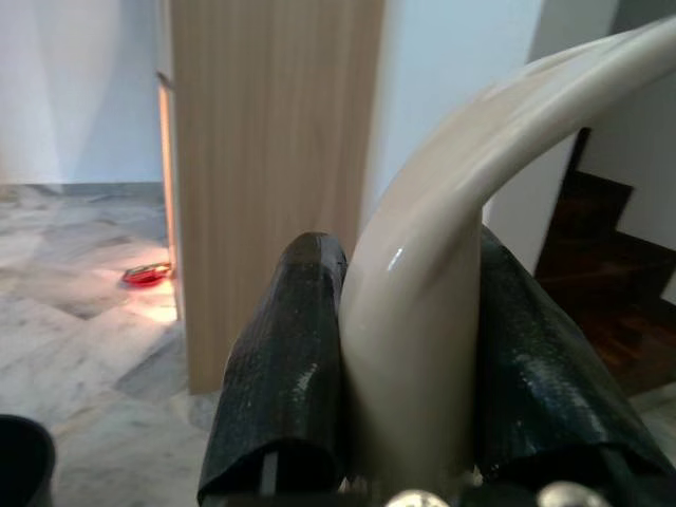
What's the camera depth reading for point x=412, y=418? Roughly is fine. Roughly 6 centimetres.
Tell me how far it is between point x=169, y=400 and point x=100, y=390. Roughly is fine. Roughly 19 centimetres.
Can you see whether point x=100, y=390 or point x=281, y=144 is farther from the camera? Point x=100, y=390 is the farther one.
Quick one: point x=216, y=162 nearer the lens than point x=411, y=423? No.
